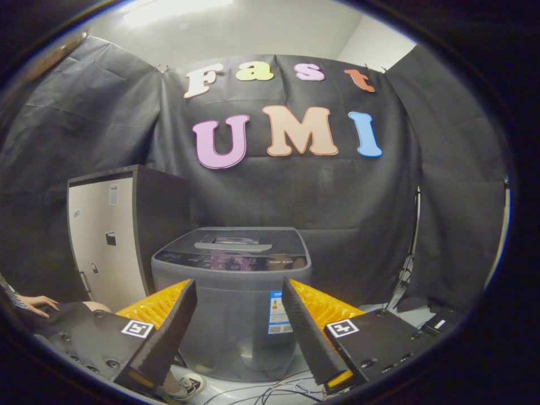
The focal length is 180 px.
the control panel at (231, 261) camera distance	14.5 in
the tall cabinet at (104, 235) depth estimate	12.7 in
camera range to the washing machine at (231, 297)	12.5 in
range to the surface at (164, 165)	32.5 in
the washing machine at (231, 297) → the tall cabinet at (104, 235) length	14.4 in
